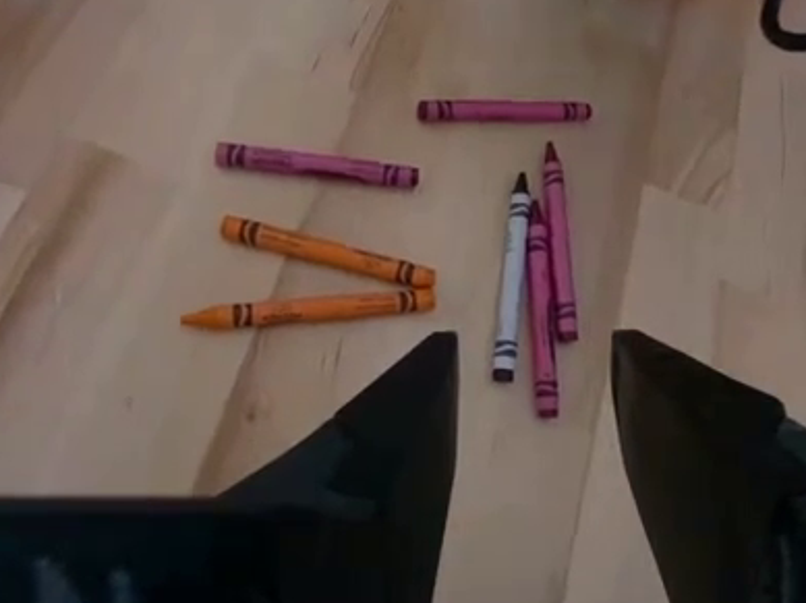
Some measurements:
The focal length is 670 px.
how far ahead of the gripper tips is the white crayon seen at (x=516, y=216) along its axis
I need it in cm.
roughly 17.8 centimetres
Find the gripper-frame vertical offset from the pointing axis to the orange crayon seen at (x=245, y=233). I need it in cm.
down 2.4 centimetres
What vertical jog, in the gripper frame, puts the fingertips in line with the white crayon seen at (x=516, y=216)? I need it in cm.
down 2.9 centimetres
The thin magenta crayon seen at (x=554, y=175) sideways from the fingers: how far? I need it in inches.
right 0.8 inches
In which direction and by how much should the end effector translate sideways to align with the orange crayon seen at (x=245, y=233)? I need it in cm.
left 10.0 centimetres
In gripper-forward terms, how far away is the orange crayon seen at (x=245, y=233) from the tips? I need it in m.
roughly 0.141 metres
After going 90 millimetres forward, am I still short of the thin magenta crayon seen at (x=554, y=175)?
yes
